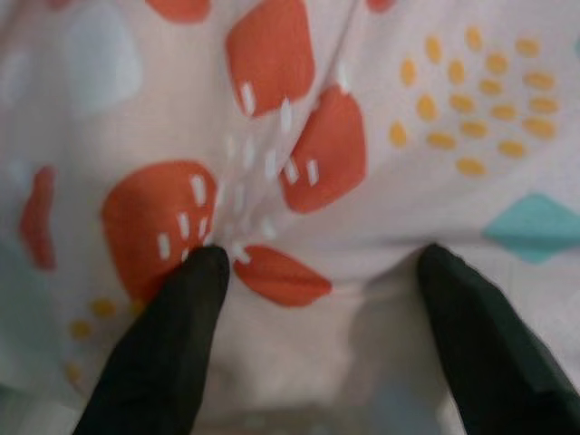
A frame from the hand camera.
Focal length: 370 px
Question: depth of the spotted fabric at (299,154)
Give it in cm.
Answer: Approx. 9.4 centimetres

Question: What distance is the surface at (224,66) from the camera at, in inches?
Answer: Approx. 3.4 inches

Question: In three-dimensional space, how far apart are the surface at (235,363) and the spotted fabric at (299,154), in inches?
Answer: Approx. 2.5 inches

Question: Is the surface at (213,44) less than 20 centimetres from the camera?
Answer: Yes

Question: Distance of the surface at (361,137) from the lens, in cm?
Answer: Approx. 9.7 centimetres

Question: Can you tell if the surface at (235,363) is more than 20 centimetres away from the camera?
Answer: No

